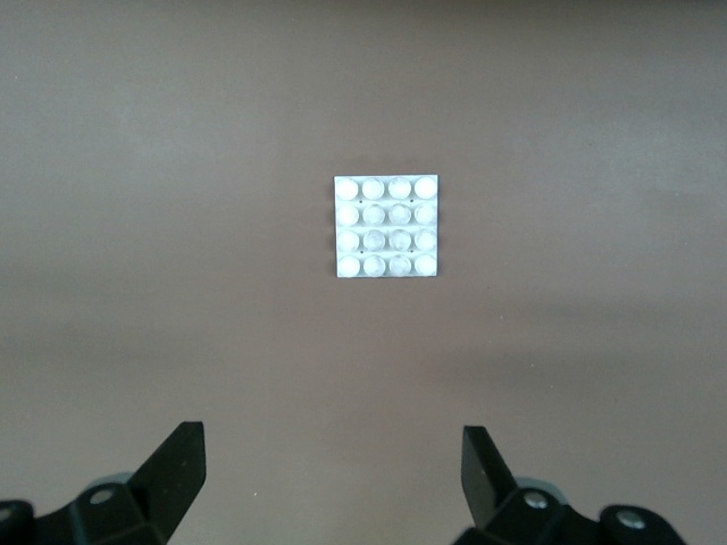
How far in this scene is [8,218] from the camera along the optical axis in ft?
1.853

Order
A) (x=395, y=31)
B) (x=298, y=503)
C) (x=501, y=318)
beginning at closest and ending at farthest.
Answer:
(x=395, y=31) → (x=501, y=318) → (x=298, y=503)

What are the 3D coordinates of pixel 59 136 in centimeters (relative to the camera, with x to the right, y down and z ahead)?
(-38.6, -17.3, 54.7)

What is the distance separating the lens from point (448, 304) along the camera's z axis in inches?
22.69

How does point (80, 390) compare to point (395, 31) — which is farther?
point (80, 390)

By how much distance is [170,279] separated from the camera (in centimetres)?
57.5

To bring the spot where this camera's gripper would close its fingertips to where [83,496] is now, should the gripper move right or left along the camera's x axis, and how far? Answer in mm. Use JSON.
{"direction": "left", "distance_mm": 64}

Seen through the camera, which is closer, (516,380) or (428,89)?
(428,89)

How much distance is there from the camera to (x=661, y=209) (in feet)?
1.809

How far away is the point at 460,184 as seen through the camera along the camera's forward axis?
1.807 feet

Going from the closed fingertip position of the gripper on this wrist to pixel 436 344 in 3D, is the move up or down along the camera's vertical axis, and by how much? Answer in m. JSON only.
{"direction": "down", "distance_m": 0.034}

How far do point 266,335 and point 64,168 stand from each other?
333 mm

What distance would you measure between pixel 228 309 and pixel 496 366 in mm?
365

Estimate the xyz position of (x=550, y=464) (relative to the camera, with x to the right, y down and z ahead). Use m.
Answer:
(0.257, 0.267, 0.610)

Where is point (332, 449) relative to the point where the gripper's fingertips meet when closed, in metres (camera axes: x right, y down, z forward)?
(-0.037, 0.184, 0.447)

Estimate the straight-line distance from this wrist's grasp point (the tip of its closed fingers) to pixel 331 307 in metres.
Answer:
0.417

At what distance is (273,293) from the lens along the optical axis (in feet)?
1.892

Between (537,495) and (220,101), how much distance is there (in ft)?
1.822

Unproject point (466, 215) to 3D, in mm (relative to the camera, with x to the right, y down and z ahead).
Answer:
(126, -75, 557)

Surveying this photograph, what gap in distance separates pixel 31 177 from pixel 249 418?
16.59 inches

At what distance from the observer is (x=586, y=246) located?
1.839 ft

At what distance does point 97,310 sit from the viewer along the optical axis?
583 millimetres

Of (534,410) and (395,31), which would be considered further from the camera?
(534,410)

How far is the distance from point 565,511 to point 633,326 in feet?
1.854

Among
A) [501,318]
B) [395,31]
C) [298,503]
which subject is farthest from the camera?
[298,503]

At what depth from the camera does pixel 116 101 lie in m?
0.540

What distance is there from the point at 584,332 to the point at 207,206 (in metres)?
0.518
